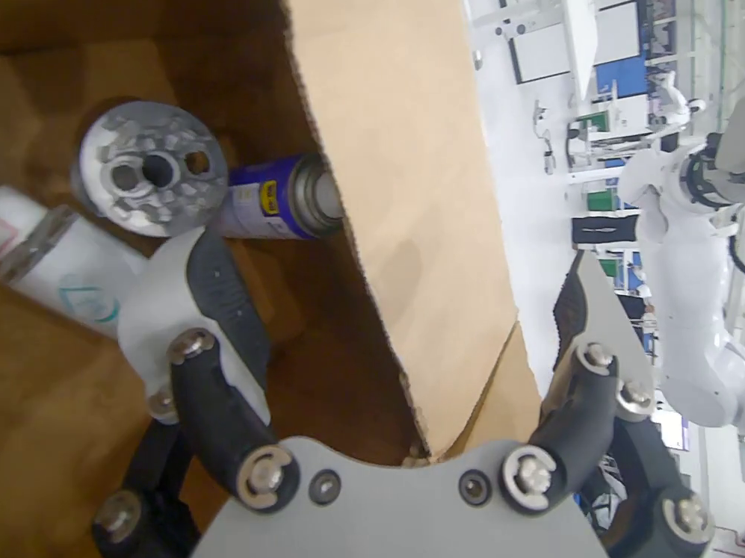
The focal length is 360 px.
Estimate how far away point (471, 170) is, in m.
0.19
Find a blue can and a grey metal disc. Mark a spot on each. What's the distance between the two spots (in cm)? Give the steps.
Blue can: pixel (282, 206), depth ≈ 17.7 cm
Grey metal disc: pixel (151, 178), depth ≈ 16.8 cm
Gap across the image ≈ 6.3 cm
Depth gap = 17.7 - 16.8 = 0.9 cm
Total distance = √(gap across the image² + depth gap²) = √(6.3² + 0.9²) = 6.4 cm
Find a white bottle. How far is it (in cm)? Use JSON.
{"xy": [43, 257], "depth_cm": 13.6}
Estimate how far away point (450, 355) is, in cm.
17.1
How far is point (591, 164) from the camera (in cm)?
464.0
